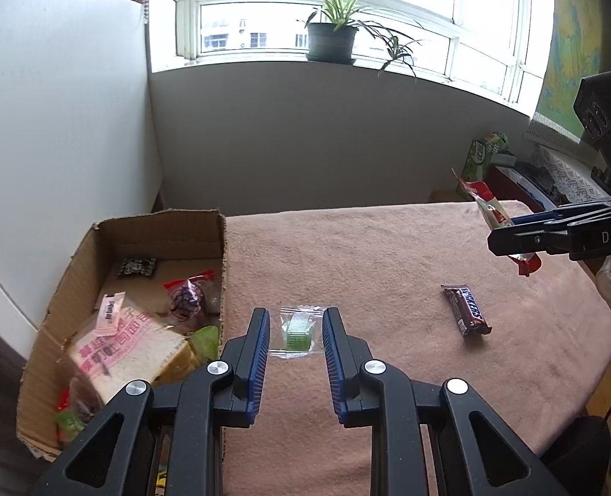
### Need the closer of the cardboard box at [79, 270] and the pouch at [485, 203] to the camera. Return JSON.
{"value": "pouch"}

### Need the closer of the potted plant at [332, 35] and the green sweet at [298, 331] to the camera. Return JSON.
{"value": "green sweet"}

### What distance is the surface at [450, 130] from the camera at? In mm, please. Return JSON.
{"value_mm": 818}

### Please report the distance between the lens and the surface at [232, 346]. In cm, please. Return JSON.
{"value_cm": 9.0}

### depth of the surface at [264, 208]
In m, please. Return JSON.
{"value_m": 0.859}

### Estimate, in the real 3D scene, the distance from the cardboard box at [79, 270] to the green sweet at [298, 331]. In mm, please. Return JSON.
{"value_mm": 249}

